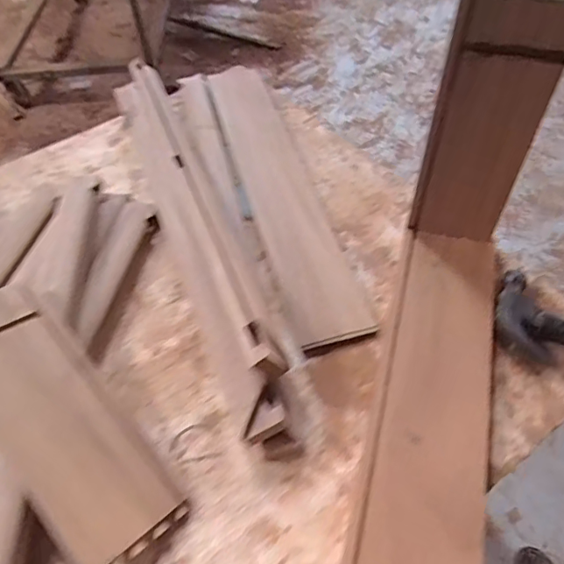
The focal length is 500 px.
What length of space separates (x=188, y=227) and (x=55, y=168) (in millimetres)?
328

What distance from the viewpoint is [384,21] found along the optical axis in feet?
7.291

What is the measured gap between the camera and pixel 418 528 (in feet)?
1.494

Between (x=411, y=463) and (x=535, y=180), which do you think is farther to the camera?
(x=535, y=180)

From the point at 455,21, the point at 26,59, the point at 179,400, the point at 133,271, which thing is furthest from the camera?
the point at 26,59

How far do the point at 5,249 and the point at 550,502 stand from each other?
123.9cm

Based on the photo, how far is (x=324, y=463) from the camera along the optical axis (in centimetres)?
51.7

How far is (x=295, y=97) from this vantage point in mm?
2067

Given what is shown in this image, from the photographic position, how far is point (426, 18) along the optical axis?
2.317 metres

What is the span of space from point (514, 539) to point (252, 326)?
962 millimetres

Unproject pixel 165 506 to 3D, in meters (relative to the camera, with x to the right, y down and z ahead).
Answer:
(-0.111, 0.215, 0.478)

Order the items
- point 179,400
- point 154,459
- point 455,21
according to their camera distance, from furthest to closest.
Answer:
point 179,400 > point 154,459 > point 455,21

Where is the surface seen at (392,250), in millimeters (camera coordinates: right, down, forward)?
(154, -43, 695)

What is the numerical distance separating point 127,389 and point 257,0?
2.317 m

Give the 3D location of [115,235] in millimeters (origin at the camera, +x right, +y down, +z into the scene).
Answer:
(-230, -65, 691)

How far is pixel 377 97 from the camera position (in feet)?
6.563

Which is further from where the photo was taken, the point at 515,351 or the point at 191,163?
the point at 191,163

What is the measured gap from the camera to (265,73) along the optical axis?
7.102 feet

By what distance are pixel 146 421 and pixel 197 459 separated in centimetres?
6.8

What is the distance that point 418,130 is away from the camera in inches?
74.26

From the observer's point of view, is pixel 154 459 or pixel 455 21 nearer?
pixel 455 21

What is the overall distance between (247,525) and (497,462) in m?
0.260

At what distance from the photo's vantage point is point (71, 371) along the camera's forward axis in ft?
1.720
